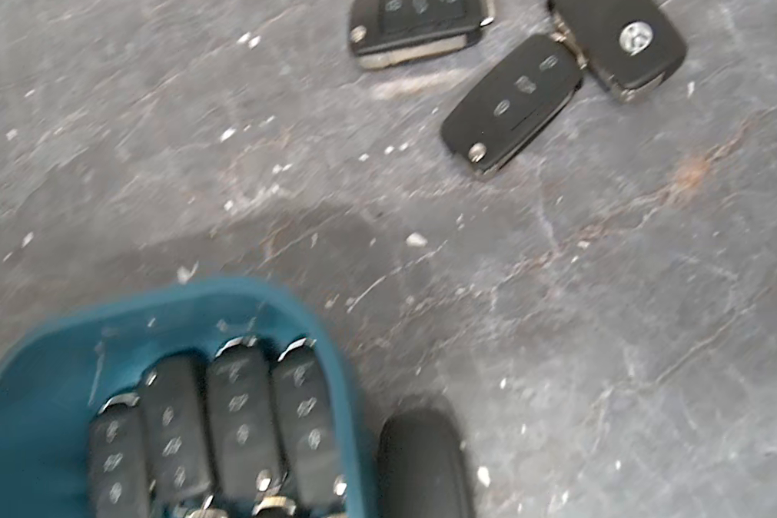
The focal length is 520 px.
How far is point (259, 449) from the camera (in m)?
0.23
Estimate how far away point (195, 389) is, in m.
0.24
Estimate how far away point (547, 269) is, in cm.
23.1
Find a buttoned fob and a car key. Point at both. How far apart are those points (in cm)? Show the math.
Buttoned fob: pixel (423, 18), depth ≈ 24.4 cm
Car key: pixel (612, 21), depth ≈ 22.4 cm
Offset across the image ≈ 8.2 cm
Depth offset = 24.4 - 22.4 = 2.0 cm
Distance = √(offset across the image² + depth offset²) = √(8.2² + 2.0²) = 8.4 cm
